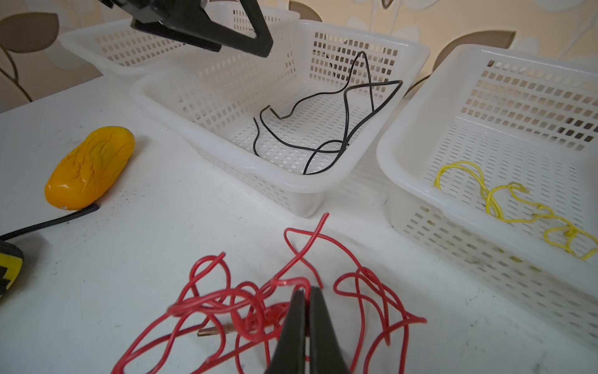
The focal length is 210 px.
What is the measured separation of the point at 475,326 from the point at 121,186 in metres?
0.419

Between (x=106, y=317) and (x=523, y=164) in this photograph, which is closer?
(x=106, y=317)

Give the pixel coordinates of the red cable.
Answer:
(226, 301)

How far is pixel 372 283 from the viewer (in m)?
0.202

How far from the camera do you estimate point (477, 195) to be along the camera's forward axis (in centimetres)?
26.9

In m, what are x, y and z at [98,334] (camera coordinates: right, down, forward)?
(-0.175, 0.120, 0.176)

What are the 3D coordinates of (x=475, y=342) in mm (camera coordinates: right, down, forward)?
(141, 127, 175)

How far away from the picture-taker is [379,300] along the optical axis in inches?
7.65

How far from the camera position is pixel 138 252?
22.1 cm

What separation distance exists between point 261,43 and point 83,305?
269mm

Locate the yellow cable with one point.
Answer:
[505, 207]

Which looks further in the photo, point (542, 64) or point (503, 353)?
point (542, 64)

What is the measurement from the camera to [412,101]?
216 mm

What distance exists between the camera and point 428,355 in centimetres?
17.0

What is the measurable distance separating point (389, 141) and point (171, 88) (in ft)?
0.863

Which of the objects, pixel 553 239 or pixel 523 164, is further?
pixel 523 164

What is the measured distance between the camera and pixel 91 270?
8.23 inches

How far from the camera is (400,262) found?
0.217 m

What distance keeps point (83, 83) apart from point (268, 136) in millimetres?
458
